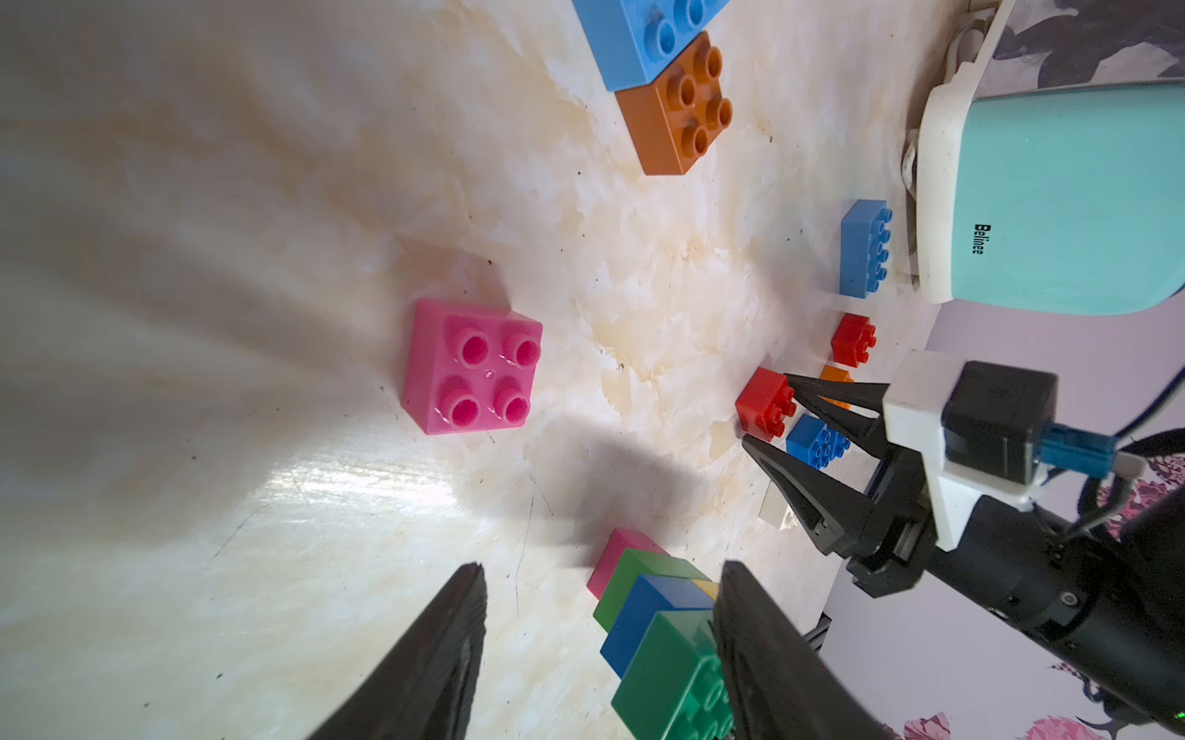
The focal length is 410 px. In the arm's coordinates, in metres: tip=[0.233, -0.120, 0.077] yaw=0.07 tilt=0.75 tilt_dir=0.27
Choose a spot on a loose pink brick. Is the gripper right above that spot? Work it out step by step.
Loose pink brick: at (473, 367)
Going straight down, the gripper lands at: (466, 464)
Gap right in the image: about -0.006 m
Gap up in the image: about 0.042 m
Image right, in the arm's axes = (cos(yaw), sin(yaw)) = (cos(0.07), sin(0.07)) = (0.998, 0.070)
Image up, in the arm's axes = (-sin(yaw), cos(yaw)) = (-0.070, 0.998)
Move = gap right * image right + gap up * image up = -0.006 * (0.998, 0.070) + 0.042 * (-0.070, 0.998) = (-0.009, 0.041) m
New position = tip + move = (0.233, -0.120) + (-0.009, 0.041) = (0.224, -0.079) m
Distance to move = sqrt((-0.009)^2 + 0.041^2) = 0.042 m
Lined up (within 0.02 m)? 0.042 >= 0.02, so no
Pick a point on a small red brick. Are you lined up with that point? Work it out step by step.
Small red brick: at (763, 399)
Going straight down, the gripper lands at: (466, 464)
Gap right in the image: about 0.190 m
Gap up in the image: about -0.032 m (as if seen from straight overhead; perspective puts the point's pixel above the landing spot)
Image right, in the arm's axes = (cos(yaw), sin(yaw)) = (cos(0.07), sin(0.07)) = (0.998, 0.070)
Image up, in the arm's axes = (-sin(yaw), cos(yaw)) = (-0.070, 0.998)
Move = gap right * image right + gap up * image up = 0.190 * (0.998, 0.070) + (-0.032) * (-0.070, 0.998) = (0.192, -0.019) m
New position = tip + move = (0.233, -0.120) + (0.192, -0.019) = (0.425, -0.139) m
Distance to move = sqrt(0.192^2 + (-0.019)^2) = 0.193 m
Lined up (within 0.02 m)? 0.193 >= 0.02, so no
